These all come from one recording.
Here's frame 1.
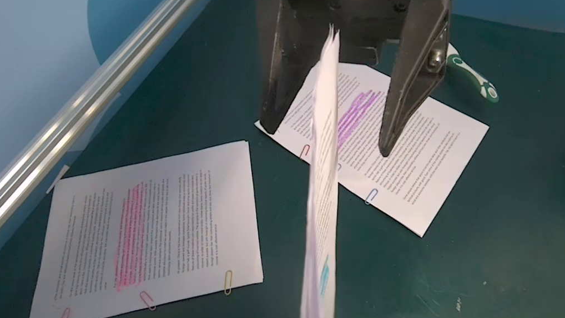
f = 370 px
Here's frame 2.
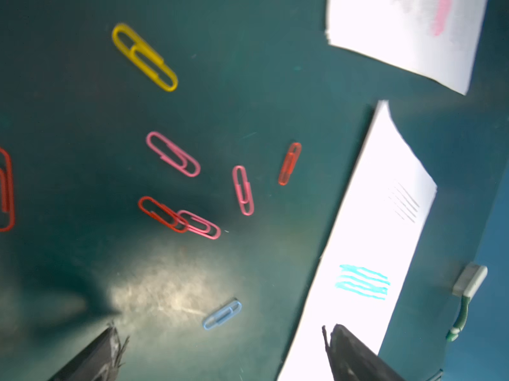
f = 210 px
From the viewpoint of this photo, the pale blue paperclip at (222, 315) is 14.3 cm away.
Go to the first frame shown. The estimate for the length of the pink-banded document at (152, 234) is 29.1 cm.
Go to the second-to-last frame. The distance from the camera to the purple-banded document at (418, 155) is 55.0 cm.
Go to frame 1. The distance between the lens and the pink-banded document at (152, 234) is 50.7 cm.
